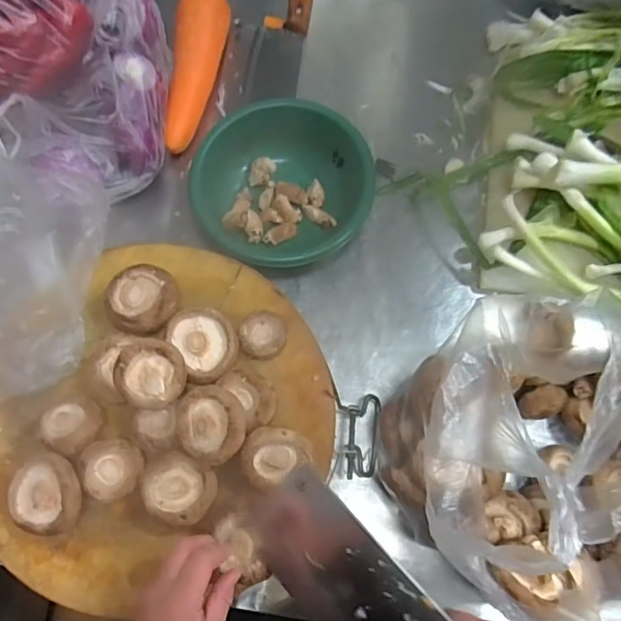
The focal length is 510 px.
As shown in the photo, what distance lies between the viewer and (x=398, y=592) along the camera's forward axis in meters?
0.349

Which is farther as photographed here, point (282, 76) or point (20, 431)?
point (282, 76)

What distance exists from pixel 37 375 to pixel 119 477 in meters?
0.123

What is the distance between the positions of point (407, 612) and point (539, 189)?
485 mm

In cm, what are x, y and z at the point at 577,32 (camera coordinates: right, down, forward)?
(31.6, -33.0, 70.4)

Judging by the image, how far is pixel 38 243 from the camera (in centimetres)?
44.1

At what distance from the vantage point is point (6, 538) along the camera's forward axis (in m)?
0.419

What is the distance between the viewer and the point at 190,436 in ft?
1.416

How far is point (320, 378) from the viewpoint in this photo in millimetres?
506

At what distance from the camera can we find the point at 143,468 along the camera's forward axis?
1.443ft

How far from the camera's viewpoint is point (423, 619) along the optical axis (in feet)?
1.119

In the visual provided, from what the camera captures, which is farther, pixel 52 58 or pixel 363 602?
pixel 52 58

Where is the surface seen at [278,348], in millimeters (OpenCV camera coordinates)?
(-34, 39, 491)

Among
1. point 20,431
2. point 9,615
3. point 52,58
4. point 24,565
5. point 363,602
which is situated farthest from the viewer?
point 9,615

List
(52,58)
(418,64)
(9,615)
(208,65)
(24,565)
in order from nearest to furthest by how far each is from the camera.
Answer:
(24,565) < (52,58) < (208,65) < (418,64) < (9,615)

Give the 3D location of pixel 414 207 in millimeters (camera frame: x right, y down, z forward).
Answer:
(121, -120, 658)

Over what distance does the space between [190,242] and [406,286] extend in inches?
10.42

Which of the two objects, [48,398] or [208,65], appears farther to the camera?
[208,65]

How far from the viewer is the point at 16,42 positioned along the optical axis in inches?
20.59

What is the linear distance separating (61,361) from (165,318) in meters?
0.105

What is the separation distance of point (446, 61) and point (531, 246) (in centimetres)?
30.7

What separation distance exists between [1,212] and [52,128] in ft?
0.467

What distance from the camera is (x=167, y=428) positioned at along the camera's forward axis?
0.449m
